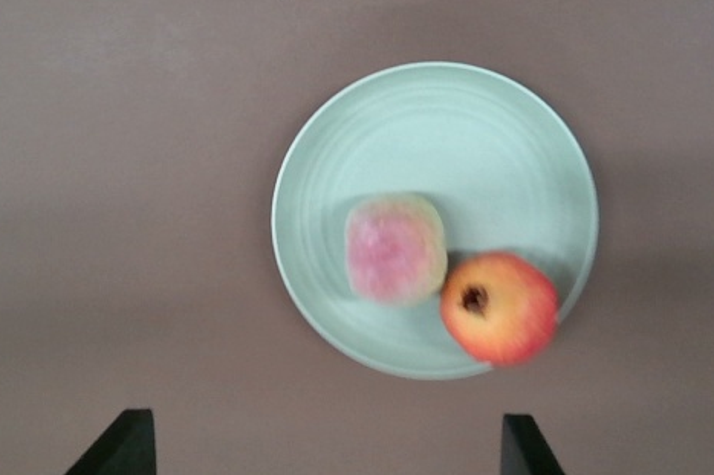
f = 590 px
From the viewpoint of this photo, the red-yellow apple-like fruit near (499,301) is fifteen inches away.
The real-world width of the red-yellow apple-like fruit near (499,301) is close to three inches.
